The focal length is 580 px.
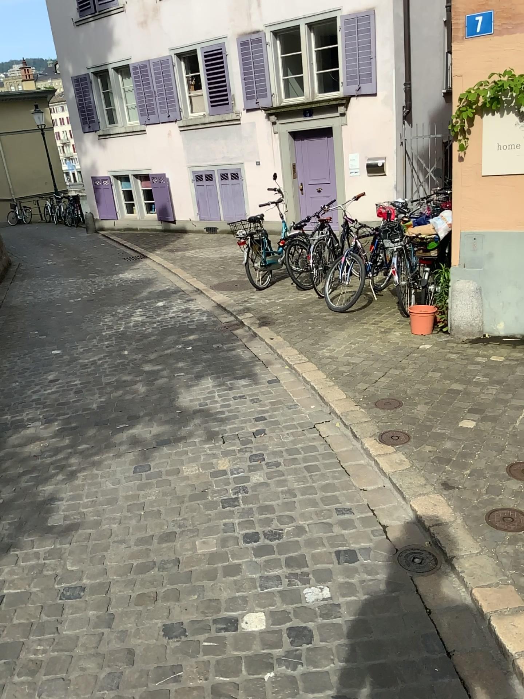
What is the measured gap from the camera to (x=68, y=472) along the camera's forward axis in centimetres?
339

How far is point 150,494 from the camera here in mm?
3076

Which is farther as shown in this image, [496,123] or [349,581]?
[496,123]

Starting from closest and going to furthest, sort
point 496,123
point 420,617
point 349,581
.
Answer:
1. point 420,617
2. point 349,581
3. point 496,123

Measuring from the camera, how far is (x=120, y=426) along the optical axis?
3980mm

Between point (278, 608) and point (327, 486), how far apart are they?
3.01 feet

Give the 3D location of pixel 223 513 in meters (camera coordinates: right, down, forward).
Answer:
(-0.18, 0.84, 2.85)

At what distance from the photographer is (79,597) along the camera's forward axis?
7.68ft

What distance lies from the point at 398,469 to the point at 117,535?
1452mm

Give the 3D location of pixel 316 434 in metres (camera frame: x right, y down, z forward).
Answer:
(0.35, 0.57, 3.62)

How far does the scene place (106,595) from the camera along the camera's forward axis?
2.35 m

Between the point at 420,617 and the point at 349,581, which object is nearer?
the point at 420,617

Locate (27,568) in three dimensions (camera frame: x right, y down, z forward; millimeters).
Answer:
(-1022, 989, 2555)

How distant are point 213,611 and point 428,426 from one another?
1802mm

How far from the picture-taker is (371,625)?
81.8 inches

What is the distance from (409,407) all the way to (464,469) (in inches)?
33.9

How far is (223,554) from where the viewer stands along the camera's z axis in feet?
8.33

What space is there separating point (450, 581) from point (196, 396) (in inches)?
99.5

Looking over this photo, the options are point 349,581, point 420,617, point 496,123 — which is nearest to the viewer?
point 420,617

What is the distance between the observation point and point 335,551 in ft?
8.20

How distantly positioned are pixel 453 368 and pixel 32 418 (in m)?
3.10

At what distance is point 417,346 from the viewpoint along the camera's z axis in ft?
15.9
